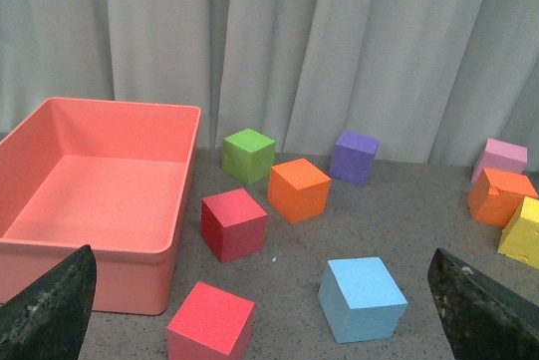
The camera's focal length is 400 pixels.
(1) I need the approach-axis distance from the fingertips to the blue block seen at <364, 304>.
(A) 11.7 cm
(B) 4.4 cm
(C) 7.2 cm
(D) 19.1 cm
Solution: (D)
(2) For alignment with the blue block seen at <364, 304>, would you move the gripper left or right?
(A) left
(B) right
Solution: (B)
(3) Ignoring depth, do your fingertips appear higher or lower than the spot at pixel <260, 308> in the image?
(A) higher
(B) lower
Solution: (A)
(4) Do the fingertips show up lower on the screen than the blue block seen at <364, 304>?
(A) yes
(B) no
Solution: (B)
